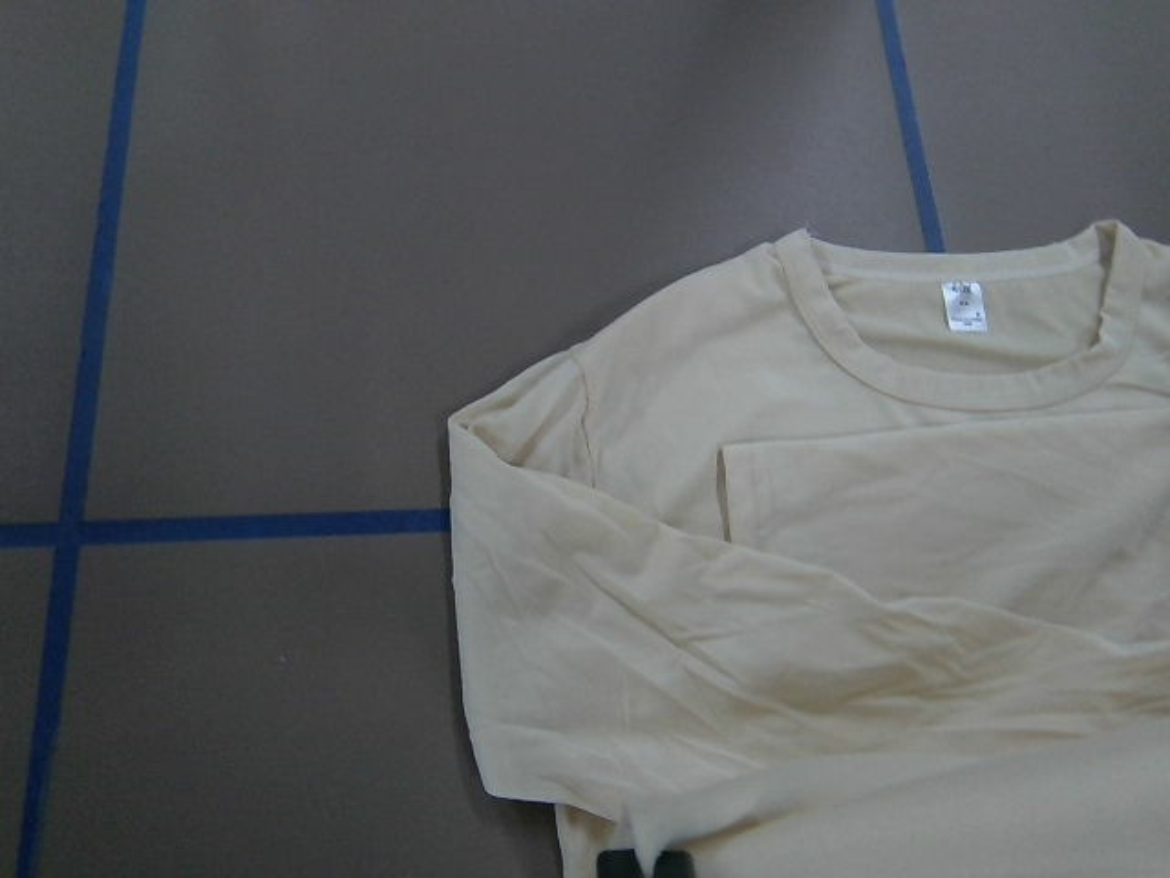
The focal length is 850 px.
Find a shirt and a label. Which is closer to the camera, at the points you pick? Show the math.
Shirt: pixel (810, 544), depth ≈ 37.1 cm
Label: pixel (960, 293), depth ≈ 41.6 cm
Depths: 37.1 < 41.6
Answer: shirt
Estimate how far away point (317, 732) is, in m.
0.34
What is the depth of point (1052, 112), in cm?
45.7
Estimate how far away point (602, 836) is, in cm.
33.0
